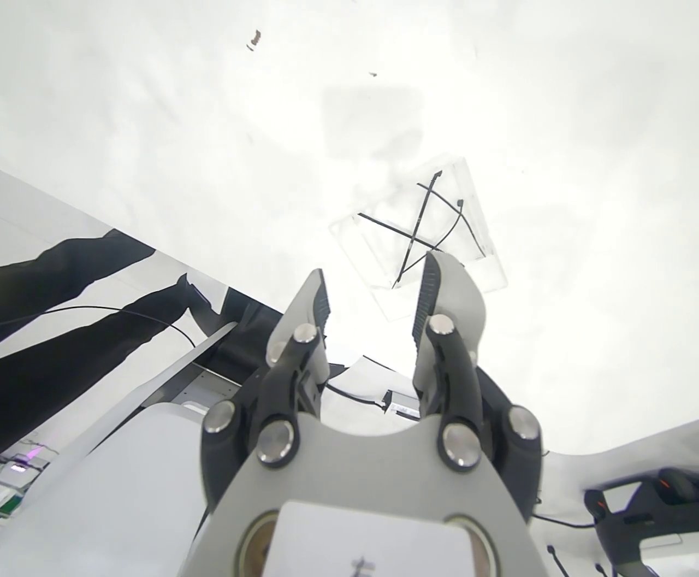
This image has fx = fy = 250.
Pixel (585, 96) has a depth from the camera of fourteen centimetres.
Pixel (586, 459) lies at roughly one hundred thirty-nine centimetres from the camera.
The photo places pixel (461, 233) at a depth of nineteen centimetres.
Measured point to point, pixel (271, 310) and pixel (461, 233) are sixty-four centimetres apart.
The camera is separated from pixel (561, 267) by nineteen centimetres.
